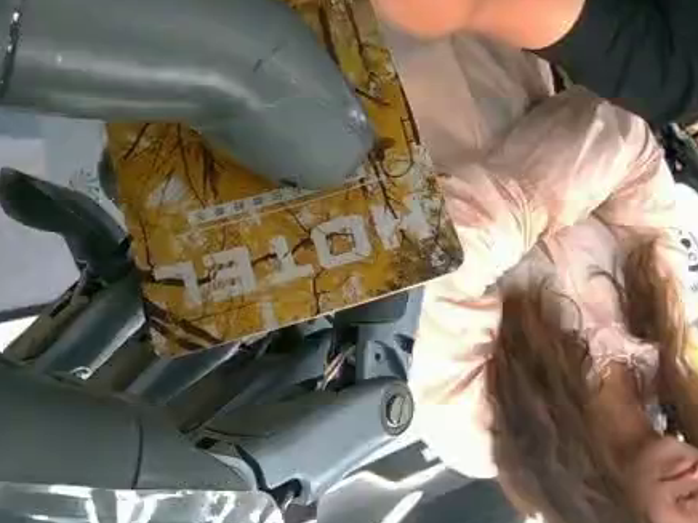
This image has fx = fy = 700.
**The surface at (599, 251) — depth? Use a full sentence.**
Along the camera's viewing axis, the surface at (599, 251) is 31in out.

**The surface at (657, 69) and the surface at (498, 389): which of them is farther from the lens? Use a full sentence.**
Of the surface at (657, 69) and the surface at (498, 389), the more remote from the camera is the surface at (498, 389).

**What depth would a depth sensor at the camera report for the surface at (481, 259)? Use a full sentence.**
In this image, the depth of the surface at (481, 259) is roughly 25in.

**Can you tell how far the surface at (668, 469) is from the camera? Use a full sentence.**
The estimated depth of the surface at (668, 469) from the camera is 29in.

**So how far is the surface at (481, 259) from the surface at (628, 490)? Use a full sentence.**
The distance separating the surface at (481, 259) and the surface at (628, 490) is roughly 13in.

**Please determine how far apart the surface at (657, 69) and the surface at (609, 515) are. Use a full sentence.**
The direct distance between the surface at (657, 69) and the surface at (609, 515) works out to 18in.

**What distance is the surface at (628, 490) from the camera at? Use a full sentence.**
The depth of the surface at (628, 490) is 29in.

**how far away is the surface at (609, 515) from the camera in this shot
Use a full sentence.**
The distance from the camera to the surface at (609, 515) is 28in.

